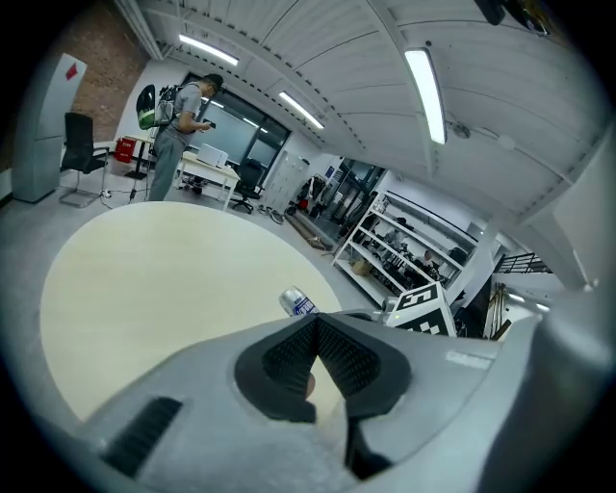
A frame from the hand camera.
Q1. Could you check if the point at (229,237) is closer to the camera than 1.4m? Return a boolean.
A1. true

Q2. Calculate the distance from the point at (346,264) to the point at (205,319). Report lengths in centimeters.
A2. about 299.2cm

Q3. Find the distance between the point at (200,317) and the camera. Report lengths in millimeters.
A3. about 255mm

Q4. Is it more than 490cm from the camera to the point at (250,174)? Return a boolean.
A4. false

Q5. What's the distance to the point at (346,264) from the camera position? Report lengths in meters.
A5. about 3.083m

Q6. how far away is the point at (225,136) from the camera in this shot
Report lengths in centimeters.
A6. about 321.4cm

